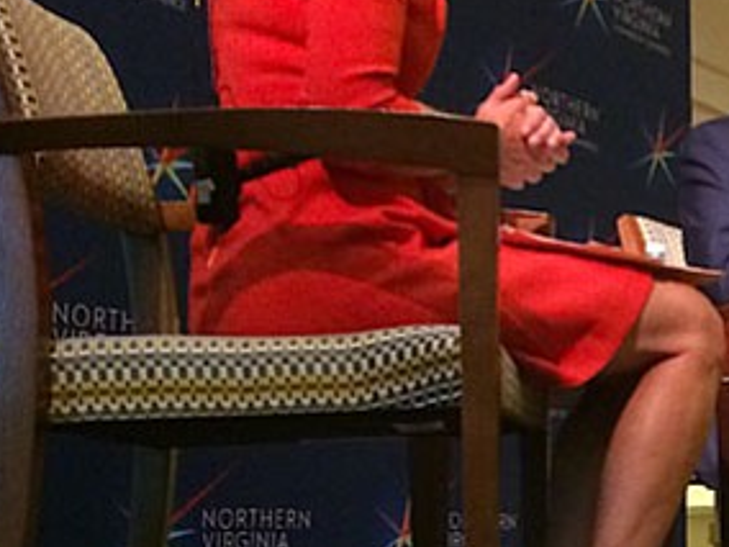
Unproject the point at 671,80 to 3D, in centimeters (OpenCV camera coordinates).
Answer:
(80, -50, 555)

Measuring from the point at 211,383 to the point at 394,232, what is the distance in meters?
0.23

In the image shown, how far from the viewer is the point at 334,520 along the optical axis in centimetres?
419

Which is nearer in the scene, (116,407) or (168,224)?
(116,407)

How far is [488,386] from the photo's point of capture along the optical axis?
1.90 metres

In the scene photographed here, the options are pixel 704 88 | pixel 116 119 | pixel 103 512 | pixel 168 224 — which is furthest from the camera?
pixel 704 88

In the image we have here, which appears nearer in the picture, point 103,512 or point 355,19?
point 355,19

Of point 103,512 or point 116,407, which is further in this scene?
point 103,512

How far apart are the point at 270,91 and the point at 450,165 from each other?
24 centimetres

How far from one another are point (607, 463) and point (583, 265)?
0.21 m

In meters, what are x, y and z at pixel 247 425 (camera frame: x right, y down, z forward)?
(-0.11, 0.14, 2.00)

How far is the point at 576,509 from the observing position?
2.10m

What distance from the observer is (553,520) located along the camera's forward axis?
2125mm

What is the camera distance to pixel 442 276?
6.48ft

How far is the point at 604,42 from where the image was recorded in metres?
5.23

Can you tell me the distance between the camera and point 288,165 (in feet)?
6.61

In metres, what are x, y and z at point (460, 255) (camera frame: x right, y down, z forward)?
(0.09, -0.02, 1.89)

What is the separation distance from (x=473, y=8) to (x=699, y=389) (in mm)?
2664

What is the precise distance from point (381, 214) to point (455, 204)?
11cm

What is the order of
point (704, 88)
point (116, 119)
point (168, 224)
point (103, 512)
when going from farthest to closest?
point (704, 88) → point (103, 512) → point (168, 224) → point (116, 119)

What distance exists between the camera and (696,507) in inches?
231

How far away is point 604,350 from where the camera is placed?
2.00m

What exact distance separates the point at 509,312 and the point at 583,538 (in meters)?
0.25
